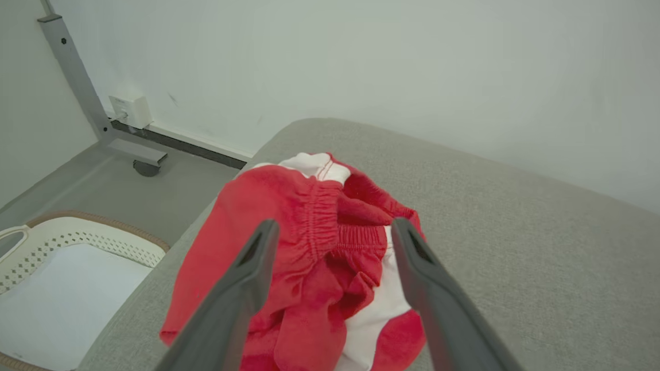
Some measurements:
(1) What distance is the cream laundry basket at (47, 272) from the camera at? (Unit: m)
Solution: roughly 0.473 m
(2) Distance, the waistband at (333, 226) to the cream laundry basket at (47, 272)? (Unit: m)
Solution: roughly 0.614 m
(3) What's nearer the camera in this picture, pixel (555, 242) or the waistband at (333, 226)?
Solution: the waistband at (333, 226)
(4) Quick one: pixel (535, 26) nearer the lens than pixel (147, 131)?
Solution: yes
